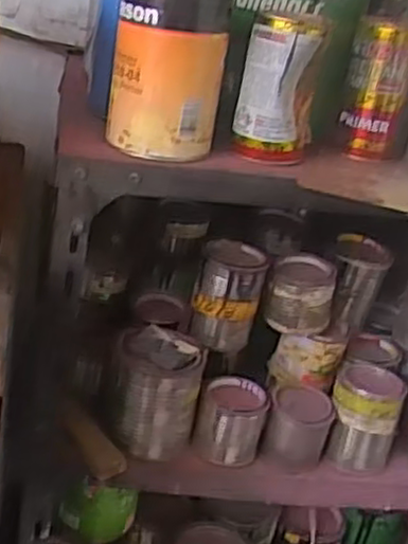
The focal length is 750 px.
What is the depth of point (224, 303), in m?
0.82
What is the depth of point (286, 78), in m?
0.69
